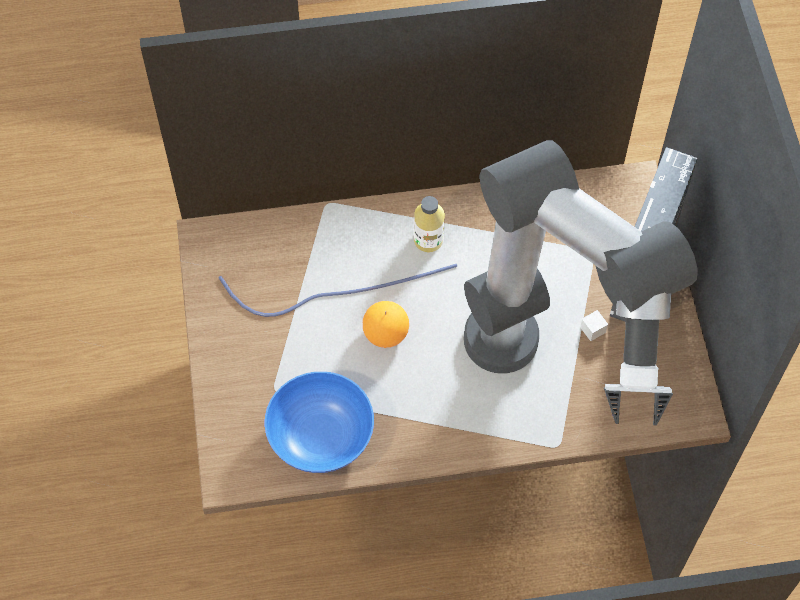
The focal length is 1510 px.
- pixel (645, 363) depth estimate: 7.2 feet
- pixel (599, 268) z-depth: 7.2 feet
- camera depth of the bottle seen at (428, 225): 8.8 feet
